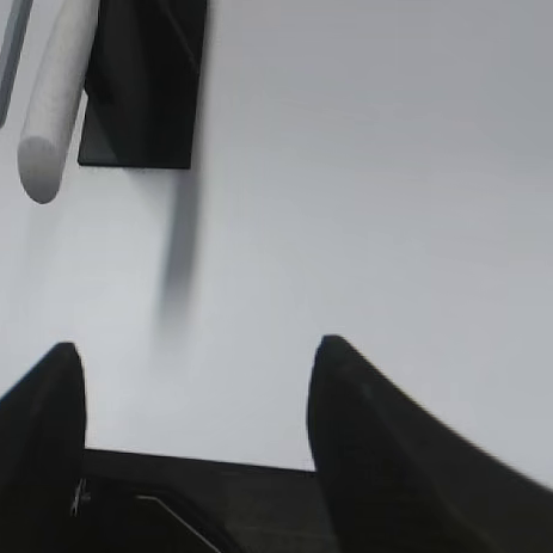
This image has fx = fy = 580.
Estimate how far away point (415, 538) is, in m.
0.07
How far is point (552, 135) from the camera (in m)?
0.38
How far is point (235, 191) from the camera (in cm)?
39.1
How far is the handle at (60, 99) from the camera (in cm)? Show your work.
Real size ≈ 1.9 cm
Edge pixels: (32, 92), (77, 103)
Apparent size = √((77 − 32)² + (103 − 92)²) = 46 px
Depth = focal length × real size ÷ apparent size = 580 × 1.9 ÷ 46 = 24.0 cm
